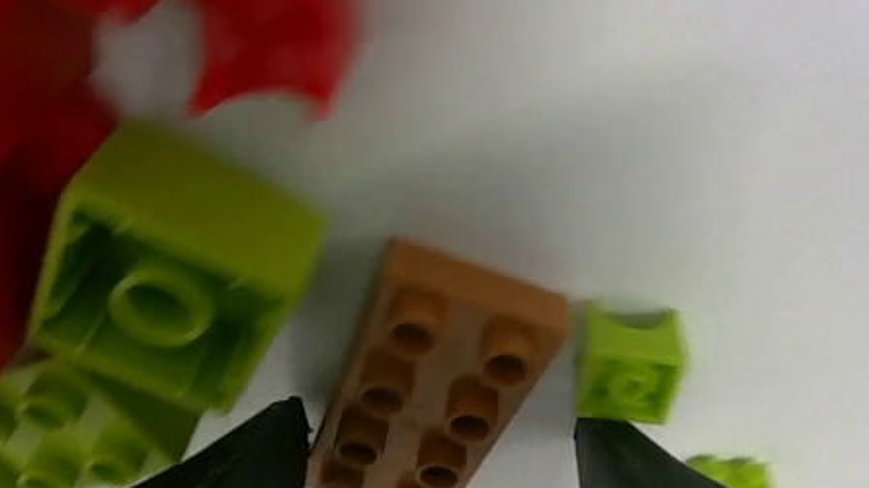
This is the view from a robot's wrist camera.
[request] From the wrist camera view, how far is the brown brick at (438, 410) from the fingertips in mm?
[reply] 15mm
